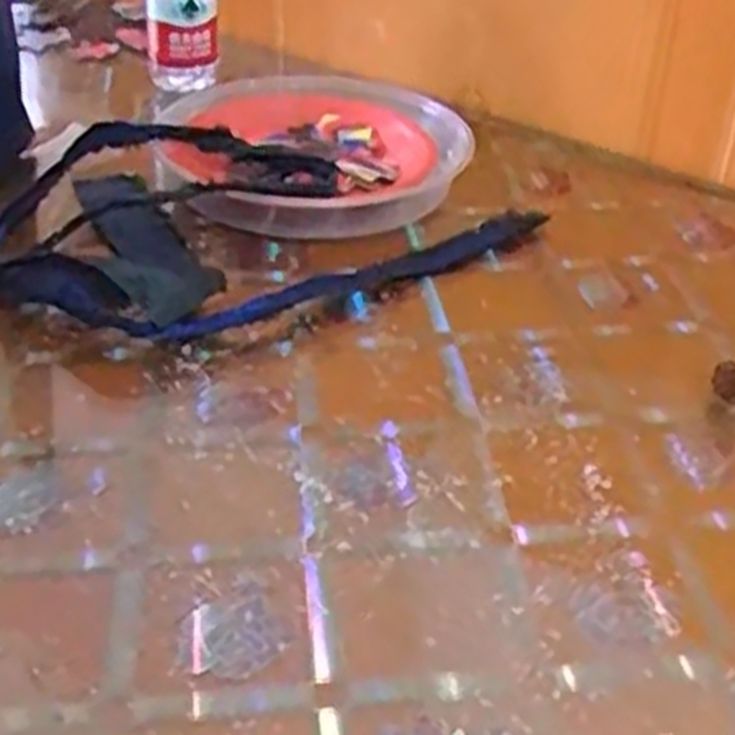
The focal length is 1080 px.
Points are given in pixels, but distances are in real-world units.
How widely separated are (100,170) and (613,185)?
384mm

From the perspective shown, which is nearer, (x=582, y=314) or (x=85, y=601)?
(x=85, y=601)

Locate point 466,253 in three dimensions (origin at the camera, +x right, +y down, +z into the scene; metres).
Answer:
(0.065, -0.075, 0.722)

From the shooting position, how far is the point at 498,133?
0.906m

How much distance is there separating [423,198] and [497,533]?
1.059ft

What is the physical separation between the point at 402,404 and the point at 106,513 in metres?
0.168

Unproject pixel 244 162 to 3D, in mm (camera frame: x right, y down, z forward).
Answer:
(-92, -153, 801)

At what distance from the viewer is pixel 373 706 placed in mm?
424

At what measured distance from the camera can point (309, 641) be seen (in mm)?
447

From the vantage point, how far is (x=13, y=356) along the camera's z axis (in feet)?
1.996

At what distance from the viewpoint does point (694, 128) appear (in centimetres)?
83.4

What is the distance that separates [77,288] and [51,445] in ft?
0.436

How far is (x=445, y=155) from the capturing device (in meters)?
0.794

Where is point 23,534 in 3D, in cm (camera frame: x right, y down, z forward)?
(-15.7, 7.7, 49.2)

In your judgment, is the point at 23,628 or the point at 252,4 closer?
the point at 23,628

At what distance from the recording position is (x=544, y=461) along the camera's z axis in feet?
1.825

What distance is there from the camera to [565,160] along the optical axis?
2.828 ft

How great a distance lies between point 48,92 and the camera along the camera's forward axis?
101.7 cm

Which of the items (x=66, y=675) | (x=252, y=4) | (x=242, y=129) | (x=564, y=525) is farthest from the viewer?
(x=252, y=4)

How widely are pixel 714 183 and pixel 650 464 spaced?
355 millimetres

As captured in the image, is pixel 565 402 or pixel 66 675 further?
pixel 565 402

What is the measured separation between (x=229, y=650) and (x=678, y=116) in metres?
0.579

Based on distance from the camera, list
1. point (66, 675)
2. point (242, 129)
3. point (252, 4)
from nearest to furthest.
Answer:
1. point (66, 675)
2. point (242, 129)
3. point (252, 4)
